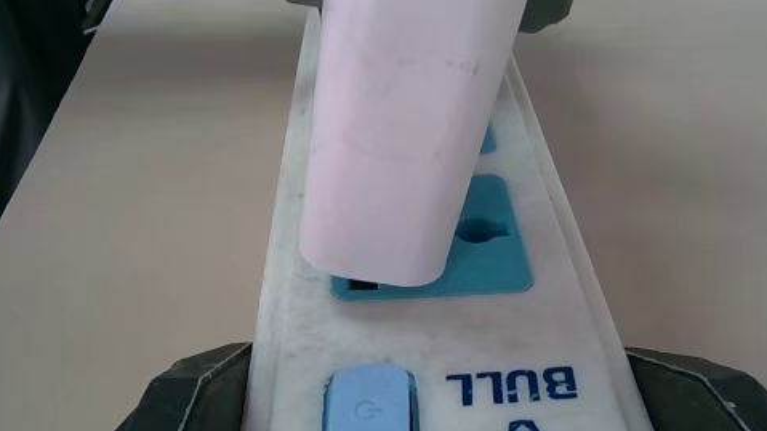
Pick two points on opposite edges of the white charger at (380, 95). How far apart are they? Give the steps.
Physical span ≈ 2.2 cm
Endpoints: (314, 88), (493, 107)
Apparent span = sqrt((493 - 314)^2 + (107 - 88)^2) = 180 px
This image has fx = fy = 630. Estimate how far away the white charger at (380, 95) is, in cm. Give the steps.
Depth = focal length * physical span / apparent span = 630 * 2.2 / 180 = 7.7 cm
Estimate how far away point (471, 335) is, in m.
0.094
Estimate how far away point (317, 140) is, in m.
0.082
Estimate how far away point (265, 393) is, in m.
0.088
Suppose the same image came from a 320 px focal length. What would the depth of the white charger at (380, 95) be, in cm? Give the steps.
Depth = focal length * physical span / apparent span = 320 * 2.2 / 180 = 3.9 cm
